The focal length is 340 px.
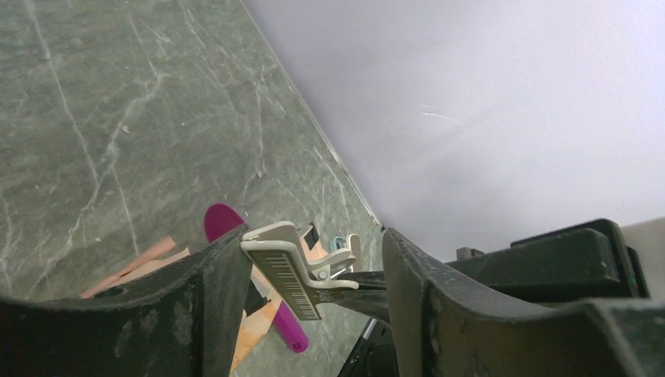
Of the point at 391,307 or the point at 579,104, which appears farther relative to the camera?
the point at 579,104

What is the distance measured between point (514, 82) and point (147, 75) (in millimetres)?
550

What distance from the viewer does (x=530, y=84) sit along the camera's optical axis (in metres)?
0.527

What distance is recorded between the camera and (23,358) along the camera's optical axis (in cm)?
4.0

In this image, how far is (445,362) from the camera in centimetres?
6.6

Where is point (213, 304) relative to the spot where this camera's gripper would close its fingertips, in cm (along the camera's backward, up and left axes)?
(5.4, -1.4, 2.7)

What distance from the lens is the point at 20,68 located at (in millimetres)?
358

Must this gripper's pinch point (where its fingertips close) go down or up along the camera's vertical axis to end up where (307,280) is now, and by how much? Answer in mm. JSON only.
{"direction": "down", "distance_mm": 26}

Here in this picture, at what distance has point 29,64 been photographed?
36.6 centimetres

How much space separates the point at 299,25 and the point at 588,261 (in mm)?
669

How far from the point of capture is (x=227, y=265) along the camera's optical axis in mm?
109

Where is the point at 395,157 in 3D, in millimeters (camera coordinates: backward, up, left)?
(-698, 68, -132)

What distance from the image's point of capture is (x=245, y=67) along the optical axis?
0.604m

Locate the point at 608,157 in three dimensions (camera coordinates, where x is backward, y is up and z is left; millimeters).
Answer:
(-518, 51, -428)

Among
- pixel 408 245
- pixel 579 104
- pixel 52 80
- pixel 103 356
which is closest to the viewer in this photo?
pixel 103 356

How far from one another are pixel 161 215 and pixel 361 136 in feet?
1.420

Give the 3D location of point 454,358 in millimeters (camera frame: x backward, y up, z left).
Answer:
(-62, -31, -23)

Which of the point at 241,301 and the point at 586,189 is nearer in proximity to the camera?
the point at 241,301

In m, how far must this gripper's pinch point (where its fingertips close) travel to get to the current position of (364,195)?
0.624

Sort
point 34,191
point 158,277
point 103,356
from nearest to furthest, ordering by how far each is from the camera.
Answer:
1. point 103,356
2. point 158,277
3. point 34,191

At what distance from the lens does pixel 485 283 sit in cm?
16.0

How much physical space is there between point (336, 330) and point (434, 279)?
19.54 inches

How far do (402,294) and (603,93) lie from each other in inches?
22.24

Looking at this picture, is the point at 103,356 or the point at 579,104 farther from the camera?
the point at 579,104

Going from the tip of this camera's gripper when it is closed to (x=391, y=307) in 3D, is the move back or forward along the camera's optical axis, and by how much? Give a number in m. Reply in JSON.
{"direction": "back", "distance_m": 0.033}

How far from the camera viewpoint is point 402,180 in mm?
714

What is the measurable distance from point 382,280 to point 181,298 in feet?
0.381
